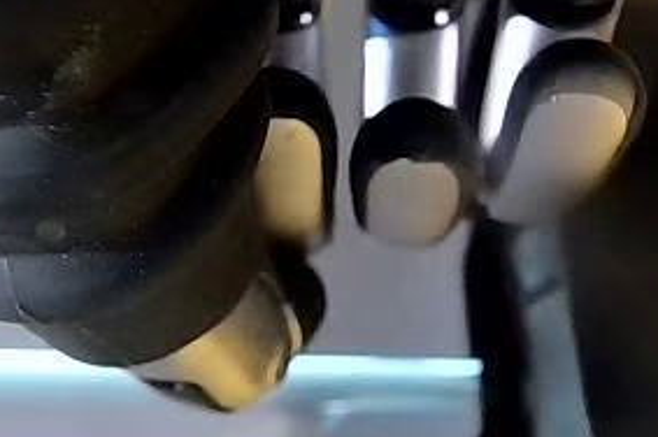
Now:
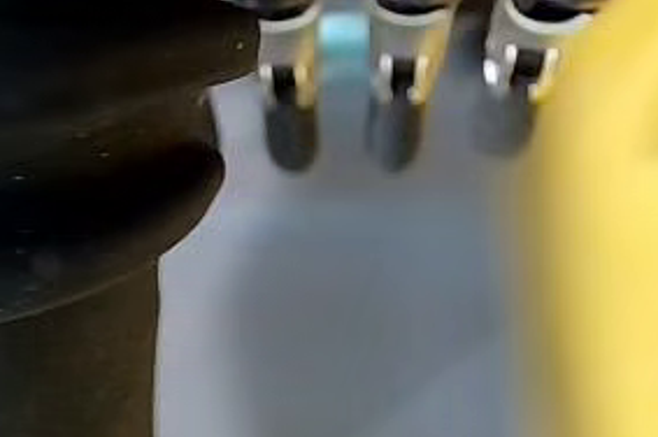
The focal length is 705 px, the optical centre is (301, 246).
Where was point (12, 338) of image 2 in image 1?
on the gripper
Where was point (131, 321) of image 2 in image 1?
on the gripper
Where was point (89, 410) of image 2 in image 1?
on the gripper
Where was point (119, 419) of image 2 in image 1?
on the gripper
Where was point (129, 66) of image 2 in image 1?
on the gripper
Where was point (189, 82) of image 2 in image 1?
on the gripper
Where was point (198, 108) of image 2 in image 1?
on the gripper
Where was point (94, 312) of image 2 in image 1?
on the gripper
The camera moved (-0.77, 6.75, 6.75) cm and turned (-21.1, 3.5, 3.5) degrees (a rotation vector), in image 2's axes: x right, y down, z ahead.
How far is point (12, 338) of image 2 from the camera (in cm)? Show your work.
Match in image 1: it moves with the camera, so can't triangulate
Depth ≈ 6.4 cm
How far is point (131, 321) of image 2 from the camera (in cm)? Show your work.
Match in image 1: it moves with the camera, so can't triangulate
Depth ≈ 7.3 cm
